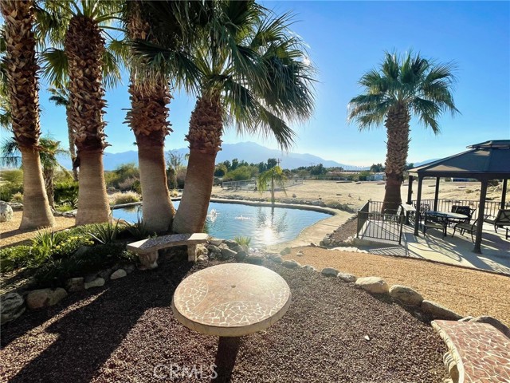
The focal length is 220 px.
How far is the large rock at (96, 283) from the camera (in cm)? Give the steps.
Edges: (84, 284), (105, 281)
Actual size ≈ 32.2 cm
Apparent size = √((105 - 84)² + (284 - 281)²) = 21 px
Depth = focal length · actual size / apparent size = 220 · 32.2 / 21 = 337.3 cm
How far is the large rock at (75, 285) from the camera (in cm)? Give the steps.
Edges: (66, 285), (84, 285)
Actual size ≈ 26.0 cm
Apparent size = 84 - 66 = 18 px
Depth = focal length · actual size / apparent size = 220 · 26.0 / 18 = 317.8 cm
